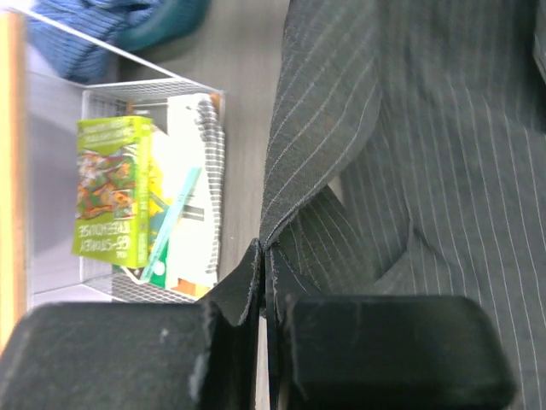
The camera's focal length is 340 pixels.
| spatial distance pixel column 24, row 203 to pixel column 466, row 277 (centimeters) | 40.3 |
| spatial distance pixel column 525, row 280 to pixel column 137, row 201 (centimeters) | 43.1 |
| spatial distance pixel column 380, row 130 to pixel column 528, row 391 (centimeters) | 28.3 |
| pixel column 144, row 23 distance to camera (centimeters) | 42.0 |
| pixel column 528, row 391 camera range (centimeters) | 30.3 |
